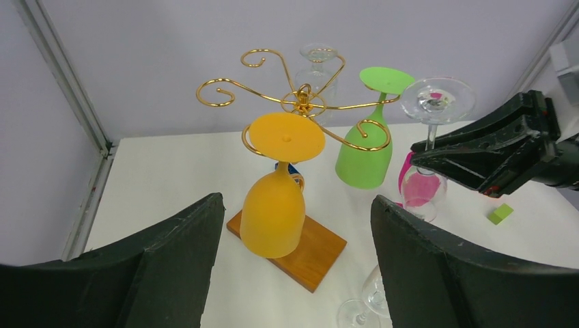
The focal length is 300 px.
What's the depth to pixel column 195, row 239 in m? A rough figure will do. Use a full sentence.
=> The distance from the camera to pixel column 195, row 239 is 0.11 meters.
distance from camera to pixel column 276, row 123 in m? A rough figure will do. Use a full sentence.
=> Pixel column 276, row 123 sits 0.30 meters from the camera.
Depth reading at pixel column 302, row 275 in m? A rough figure will do. Use a full sentence.
=> The estimated depth of pixel column 302, row 275 from the camera is 0.52 meters.
Range to pixel column 274, row 272 in m? A rough figure will do. Use a full sentence.
=> The distance from the camera to pixel column 274, row 272 comes out to 0.54 meters.
Guess how far pixel column 352, row 112 is from the lens. [m] A rough figure will do. Use a full sentence.
=> The distance from the camera to pixel column 352, row 112 comes out to 0.85 meters.
Pixel column 58, row 25 vs pixel column 287, row 180: is the first one nearer the camera? True or false?
=> False.
